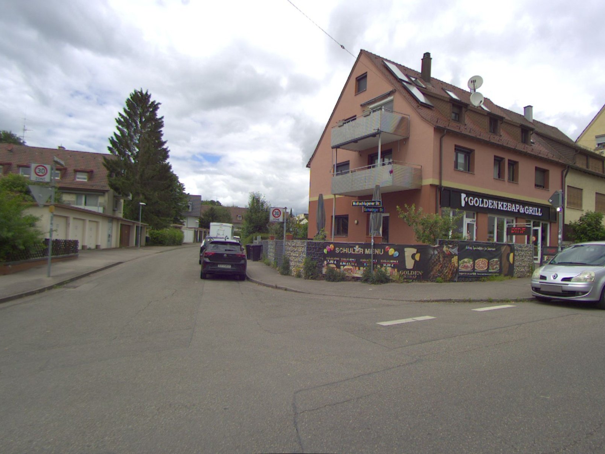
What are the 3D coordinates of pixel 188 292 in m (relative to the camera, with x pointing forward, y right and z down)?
(10.02, -3.07, 1.70)

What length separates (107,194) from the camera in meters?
45.5

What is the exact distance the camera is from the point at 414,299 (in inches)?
382

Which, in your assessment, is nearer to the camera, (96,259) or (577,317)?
(577,317)

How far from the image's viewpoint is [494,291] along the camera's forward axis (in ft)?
34.7

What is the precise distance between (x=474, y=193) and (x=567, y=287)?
41.8ft

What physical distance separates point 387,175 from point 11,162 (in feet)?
153

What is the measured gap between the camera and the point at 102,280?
12086mm

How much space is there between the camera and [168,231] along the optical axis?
1833 inches

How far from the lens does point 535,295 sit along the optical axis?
10.1 metres

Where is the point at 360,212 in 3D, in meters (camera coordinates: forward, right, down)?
(23.14, 3.57, -0.87)

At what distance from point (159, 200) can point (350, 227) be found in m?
30.5

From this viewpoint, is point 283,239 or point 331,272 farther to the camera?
point 283,239

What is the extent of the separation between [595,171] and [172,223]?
1998 inches

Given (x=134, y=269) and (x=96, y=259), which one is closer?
(x=134, y=269)

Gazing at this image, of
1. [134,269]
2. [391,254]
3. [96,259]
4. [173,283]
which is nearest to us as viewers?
[173,283]

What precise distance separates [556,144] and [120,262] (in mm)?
29958

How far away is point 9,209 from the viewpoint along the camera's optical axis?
12948 millimetres

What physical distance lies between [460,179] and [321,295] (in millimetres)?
13470

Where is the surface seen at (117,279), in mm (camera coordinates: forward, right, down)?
(12389, -6206, 1680)

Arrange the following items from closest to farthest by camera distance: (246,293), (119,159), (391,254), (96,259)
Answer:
(246,293), (391,254), (96,259), (119,159)

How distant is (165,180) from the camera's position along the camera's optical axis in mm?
46069

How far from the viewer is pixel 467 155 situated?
20.8 m
